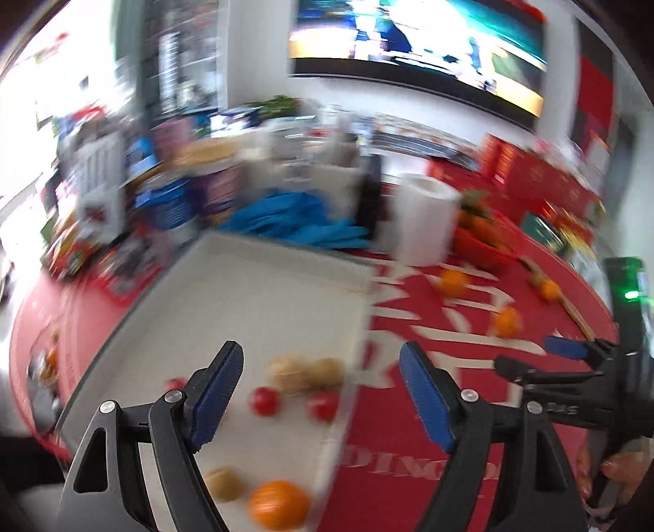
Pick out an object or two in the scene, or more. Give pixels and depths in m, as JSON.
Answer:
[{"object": "white tray", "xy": [254, 295], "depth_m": 0.253}]

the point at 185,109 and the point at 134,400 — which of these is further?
the point at 185,109

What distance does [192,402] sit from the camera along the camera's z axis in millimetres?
67

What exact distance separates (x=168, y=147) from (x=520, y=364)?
43.2 centimetres

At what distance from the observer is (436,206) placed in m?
0.250

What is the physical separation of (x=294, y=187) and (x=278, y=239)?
0.229ft

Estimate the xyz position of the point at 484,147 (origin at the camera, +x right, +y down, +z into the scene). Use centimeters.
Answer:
(105.6, -84.9, 120.1)

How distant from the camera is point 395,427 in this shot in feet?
0.542

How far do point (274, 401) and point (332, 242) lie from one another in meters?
0.193

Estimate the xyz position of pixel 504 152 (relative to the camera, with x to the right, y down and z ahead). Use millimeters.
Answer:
(1084, -754, 1046)

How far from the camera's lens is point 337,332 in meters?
0.227

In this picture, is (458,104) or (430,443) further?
(458,104)

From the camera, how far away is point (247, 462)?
137 mm

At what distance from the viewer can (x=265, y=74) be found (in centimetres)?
144.2

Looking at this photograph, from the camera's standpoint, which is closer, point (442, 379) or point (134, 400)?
point (442, 379)

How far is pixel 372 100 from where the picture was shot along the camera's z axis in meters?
1.454

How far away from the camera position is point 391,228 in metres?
0.291

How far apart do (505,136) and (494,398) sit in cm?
204.3
